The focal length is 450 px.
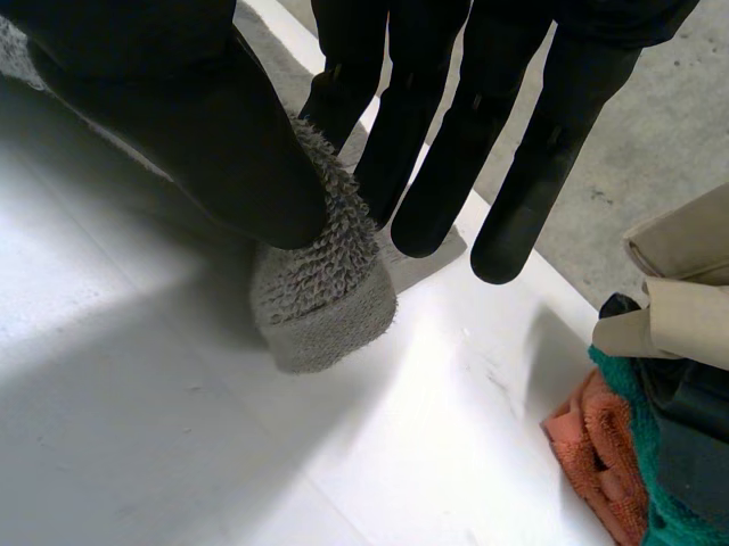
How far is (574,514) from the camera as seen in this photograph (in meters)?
0.244

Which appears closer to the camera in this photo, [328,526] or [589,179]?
[328,526]

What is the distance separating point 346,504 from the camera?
161 mm

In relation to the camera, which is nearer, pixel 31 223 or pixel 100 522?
pixel 100 522

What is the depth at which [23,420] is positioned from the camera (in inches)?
4.63

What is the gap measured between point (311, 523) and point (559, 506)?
162 mm

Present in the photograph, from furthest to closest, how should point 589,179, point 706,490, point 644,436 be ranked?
point 589,179
point 644,436
point 706,490

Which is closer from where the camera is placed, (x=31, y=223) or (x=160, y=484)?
(x=160, y=484)

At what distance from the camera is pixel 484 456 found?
22.9cm

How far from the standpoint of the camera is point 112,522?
11.4 cm

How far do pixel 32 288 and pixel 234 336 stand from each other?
0.228ft

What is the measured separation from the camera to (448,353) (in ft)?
0.902

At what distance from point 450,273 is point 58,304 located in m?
0.277

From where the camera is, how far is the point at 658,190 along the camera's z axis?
21.66 inches

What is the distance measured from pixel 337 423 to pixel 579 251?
0.530m

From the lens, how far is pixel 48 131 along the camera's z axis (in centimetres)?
19.2

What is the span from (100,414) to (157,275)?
0.062m

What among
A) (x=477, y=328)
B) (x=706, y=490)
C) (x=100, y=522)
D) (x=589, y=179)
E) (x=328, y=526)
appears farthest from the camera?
(x=589, y=179)

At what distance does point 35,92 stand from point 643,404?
34.9cm

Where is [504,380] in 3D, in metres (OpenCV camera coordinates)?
(0.095, 0.074, 0.297)

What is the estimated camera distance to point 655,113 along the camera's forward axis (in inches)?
20.84

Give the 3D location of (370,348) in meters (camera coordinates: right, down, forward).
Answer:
(0.005, 0.041, 0.230)

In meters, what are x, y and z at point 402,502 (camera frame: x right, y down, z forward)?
(0.017, 0.092, 0.177)
